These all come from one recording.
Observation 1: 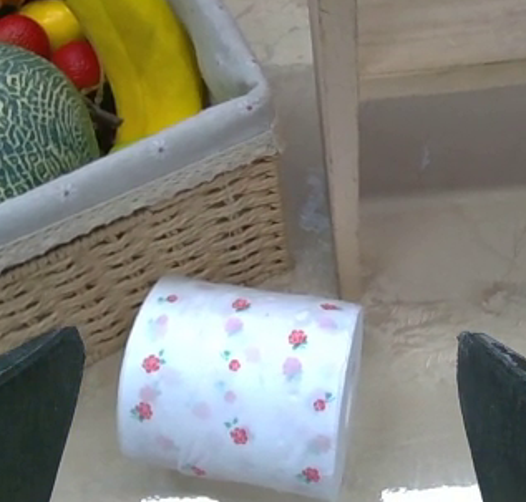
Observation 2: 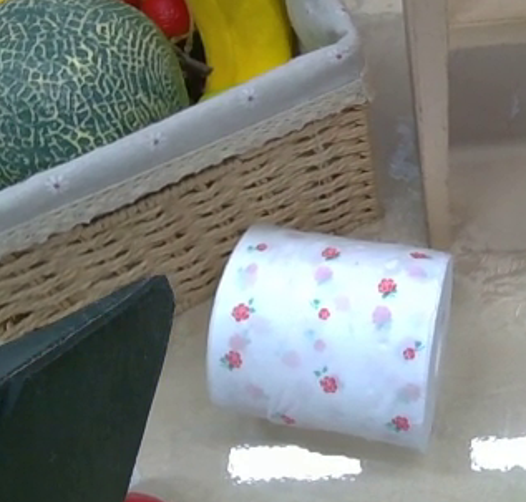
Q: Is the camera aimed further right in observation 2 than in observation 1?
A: No.
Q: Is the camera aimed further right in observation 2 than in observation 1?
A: No.
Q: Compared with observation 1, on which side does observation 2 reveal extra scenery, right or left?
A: Left.
